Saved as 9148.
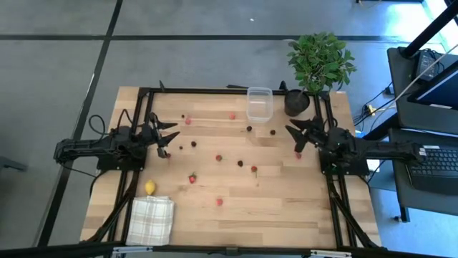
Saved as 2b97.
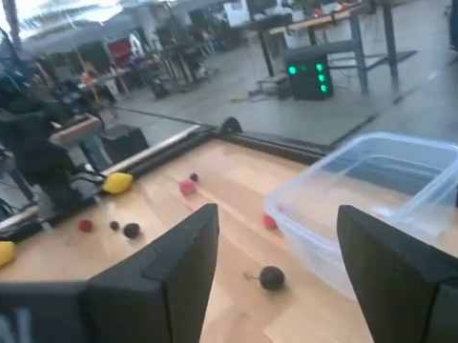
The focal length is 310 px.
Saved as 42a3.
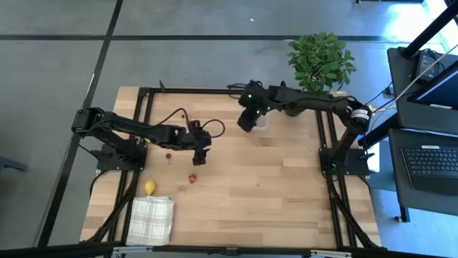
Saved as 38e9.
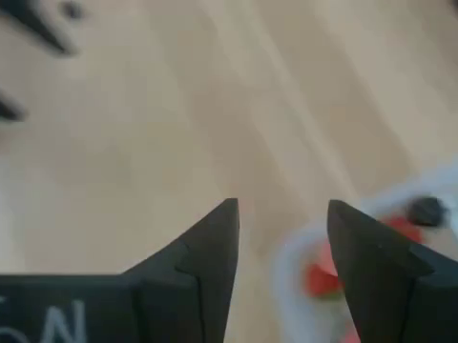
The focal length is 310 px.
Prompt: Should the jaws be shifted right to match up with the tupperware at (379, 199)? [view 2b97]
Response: yes

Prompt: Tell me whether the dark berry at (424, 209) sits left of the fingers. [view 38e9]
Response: no

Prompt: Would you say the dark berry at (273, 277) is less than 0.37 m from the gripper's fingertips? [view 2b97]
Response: yes

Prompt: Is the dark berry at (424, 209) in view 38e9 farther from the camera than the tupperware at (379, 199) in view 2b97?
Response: no

